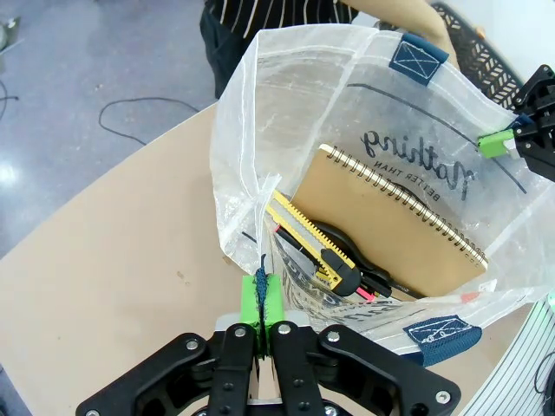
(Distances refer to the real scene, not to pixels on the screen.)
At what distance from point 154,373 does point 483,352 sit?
49.5cm

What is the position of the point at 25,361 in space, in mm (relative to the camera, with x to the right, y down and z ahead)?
(-345, 205, 294)

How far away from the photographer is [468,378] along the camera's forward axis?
1.198ft

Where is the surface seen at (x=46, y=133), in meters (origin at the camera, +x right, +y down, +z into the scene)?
(-1.238, -0.422, 1.330)

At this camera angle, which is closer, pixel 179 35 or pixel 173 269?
pixel 173 269

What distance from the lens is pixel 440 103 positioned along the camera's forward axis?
0.771 feet

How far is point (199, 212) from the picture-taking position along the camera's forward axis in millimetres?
383

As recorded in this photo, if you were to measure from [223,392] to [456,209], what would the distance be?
1.040 feet

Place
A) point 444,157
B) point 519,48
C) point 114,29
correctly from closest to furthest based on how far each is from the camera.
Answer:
point 444,157 → point 519,48 → point 114,29

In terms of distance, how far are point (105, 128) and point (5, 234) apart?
0.77 metres

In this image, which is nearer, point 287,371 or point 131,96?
point 287,371

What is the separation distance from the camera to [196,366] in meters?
0.09

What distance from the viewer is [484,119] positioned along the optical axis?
0.23 m

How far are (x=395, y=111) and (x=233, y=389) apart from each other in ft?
0.85

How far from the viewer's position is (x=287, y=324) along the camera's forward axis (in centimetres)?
11.0

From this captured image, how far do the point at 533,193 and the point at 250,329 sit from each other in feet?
1.01

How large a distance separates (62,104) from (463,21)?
1.86 meters

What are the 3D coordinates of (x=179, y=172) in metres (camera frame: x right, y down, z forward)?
(-0.126, -0.052, 0.393)

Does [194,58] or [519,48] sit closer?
[519,48]

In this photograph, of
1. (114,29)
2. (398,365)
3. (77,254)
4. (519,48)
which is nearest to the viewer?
(398,365)

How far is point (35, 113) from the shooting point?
4.446 ft

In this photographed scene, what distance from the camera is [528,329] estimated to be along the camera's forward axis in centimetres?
39.8

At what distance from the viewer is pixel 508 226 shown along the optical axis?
0.905 ft
